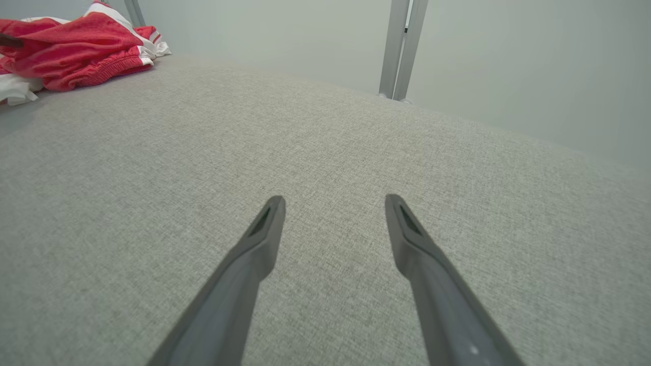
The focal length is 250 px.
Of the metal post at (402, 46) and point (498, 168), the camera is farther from the metal post at (402, 46).
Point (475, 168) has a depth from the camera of 21.1 cm.
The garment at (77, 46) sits 32.6 cm from the camera.
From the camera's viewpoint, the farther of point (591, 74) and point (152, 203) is point (591, 74).
